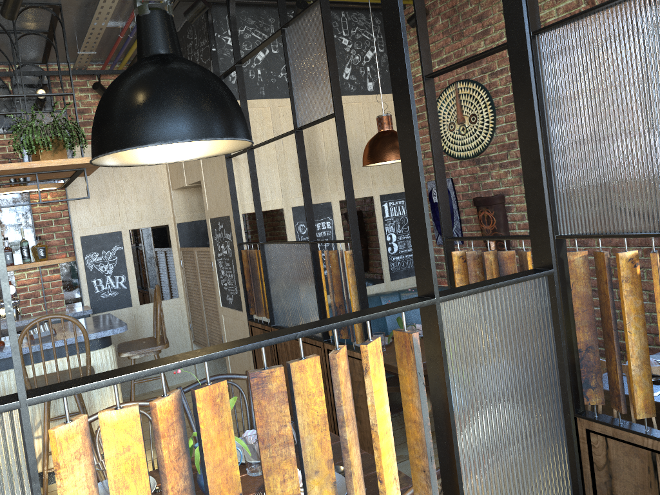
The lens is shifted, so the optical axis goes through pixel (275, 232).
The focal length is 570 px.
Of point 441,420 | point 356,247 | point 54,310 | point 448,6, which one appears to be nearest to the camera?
point 441,420

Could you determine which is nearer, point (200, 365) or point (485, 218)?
point (485, 218)

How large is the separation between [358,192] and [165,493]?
4.18 metres

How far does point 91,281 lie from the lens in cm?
553

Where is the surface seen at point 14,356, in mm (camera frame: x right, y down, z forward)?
(-351, 165, 762)

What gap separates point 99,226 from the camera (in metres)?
5.58

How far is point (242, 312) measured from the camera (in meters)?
4.48

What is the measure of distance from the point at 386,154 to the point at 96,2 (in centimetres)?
240

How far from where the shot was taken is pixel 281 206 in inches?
179

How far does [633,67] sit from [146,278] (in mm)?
4865

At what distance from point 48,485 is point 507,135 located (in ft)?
13.3

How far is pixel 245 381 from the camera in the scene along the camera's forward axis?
15.3 ft

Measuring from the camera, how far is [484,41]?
4.21 metres

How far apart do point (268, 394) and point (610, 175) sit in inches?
51.9

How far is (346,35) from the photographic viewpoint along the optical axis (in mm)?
4885

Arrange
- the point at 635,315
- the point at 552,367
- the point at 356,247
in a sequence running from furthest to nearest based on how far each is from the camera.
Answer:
the point at 356,247 → the point at 635,315 → the point at 552,367

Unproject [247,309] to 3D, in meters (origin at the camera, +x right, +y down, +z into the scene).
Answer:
(-0.22, 0.59, 4.39)

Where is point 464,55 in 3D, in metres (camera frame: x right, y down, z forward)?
(1.46, -1.38, 4.40)

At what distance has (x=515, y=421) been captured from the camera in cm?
118

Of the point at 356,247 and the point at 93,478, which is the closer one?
the point at 93,478

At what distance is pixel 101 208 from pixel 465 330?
4945 millimetres

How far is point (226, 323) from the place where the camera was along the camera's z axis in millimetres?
4881

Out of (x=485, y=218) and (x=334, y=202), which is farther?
(x=334, y=202)
